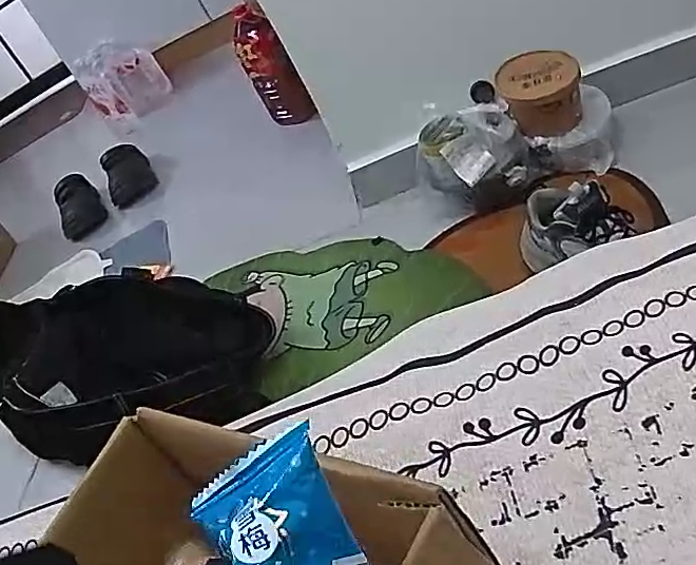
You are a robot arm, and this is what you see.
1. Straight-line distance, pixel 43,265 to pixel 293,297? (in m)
0.833 meters
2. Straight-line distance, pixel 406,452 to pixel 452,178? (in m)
0.872 meters
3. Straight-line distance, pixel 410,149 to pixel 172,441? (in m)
1.067 meters
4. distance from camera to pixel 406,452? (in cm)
34.6 centimeters
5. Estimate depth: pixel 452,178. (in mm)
1175 millimeters
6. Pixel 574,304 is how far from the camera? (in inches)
14.5 inches
